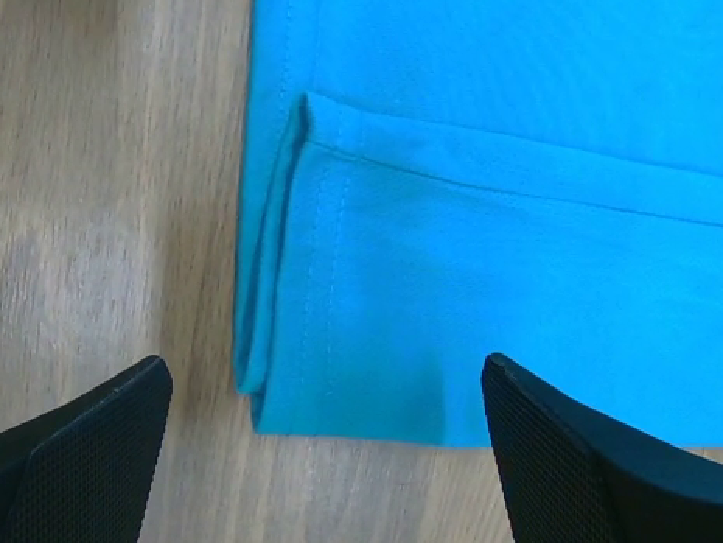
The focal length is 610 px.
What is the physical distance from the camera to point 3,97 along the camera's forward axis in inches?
6.24

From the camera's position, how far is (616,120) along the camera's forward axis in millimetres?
182

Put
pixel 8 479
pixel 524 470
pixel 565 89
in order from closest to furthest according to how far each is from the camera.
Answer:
pixel 8 479 → pixel 524 470 → pixel 565 89

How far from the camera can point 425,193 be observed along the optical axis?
175mm

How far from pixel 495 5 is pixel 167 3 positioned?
0.295ft

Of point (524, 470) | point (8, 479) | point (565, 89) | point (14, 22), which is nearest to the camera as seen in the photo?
point (8, 479)

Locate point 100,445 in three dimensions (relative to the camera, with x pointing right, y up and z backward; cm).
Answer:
(-4.7, -3.1, -10.8)

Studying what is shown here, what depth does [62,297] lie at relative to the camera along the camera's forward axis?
0.17m

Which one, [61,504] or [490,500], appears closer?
[61,504]

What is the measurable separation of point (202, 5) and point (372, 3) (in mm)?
46

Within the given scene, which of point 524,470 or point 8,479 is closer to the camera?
point 8,479

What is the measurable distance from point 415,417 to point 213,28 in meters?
0.12

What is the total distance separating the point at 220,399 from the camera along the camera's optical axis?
0.18 metres

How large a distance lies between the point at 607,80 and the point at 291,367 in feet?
0.41

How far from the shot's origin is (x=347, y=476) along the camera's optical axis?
0.19 meters

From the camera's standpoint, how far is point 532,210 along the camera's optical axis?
18.1cm

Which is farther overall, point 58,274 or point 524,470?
point 58,274

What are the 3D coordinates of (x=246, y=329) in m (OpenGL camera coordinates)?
(-0.033, -0.016, -0.172)

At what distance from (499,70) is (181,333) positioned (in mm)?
118

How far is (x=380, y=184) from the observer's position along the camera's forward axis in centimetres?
17.2

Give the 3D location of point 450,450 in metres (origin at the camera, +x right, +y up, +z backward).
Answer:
(0.028, -0.056, -0.190)

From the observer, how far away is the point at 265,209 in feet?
0.55

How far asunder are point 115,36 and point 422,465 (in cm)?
15.2
